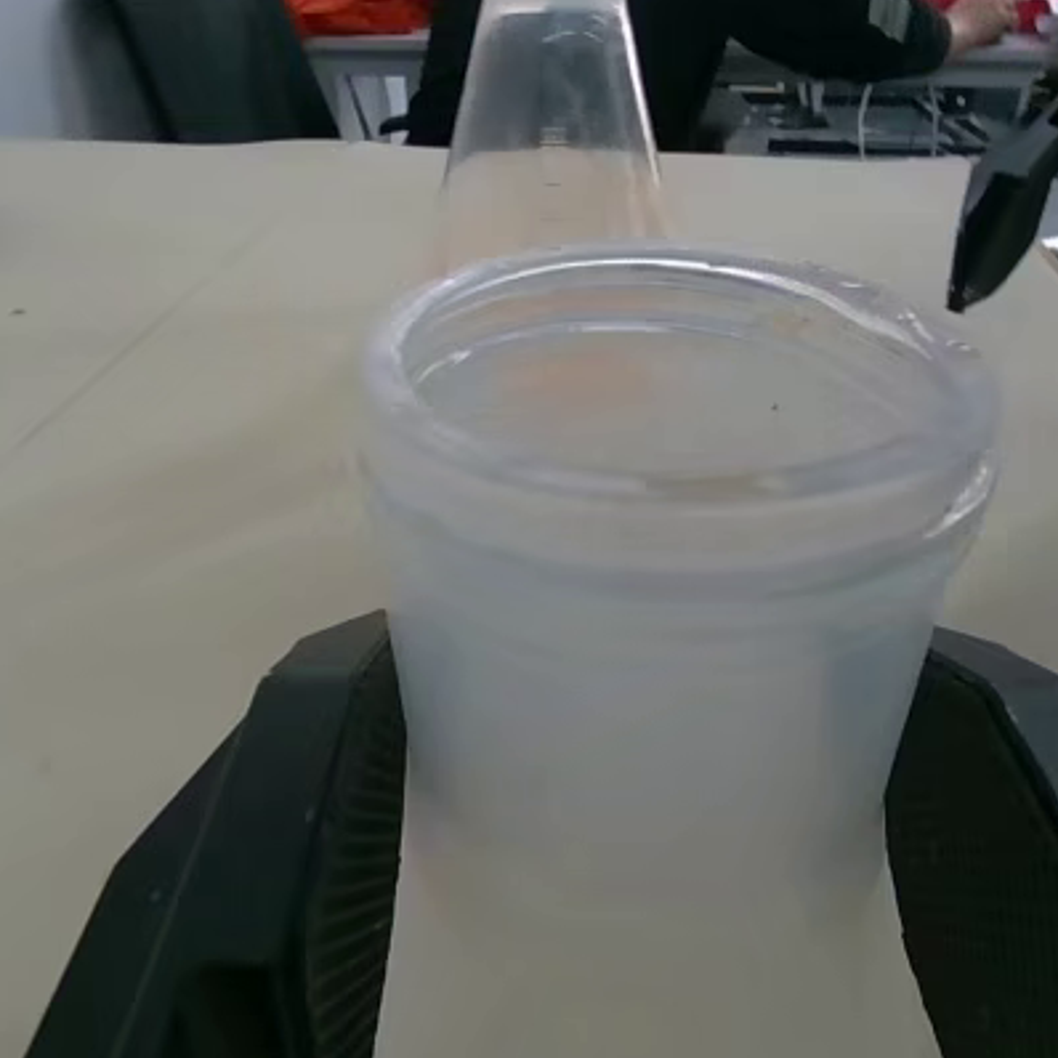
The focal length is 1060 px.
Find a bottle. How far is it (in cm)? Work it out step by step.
Position in the image: (564, 25)
Opposite edges: (463, 105), (644, 105)
Apparent span = 644 - 463 = 181 px
Actual span ≈ 5.5 cm
Depth = focal length * actual span / apparent span = 1060 * 5.5 / 181 = 32.2 cm
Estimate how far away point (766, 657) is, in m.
0.07
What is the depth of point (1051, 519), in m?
0.32
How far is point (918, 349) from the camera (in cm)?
9.2
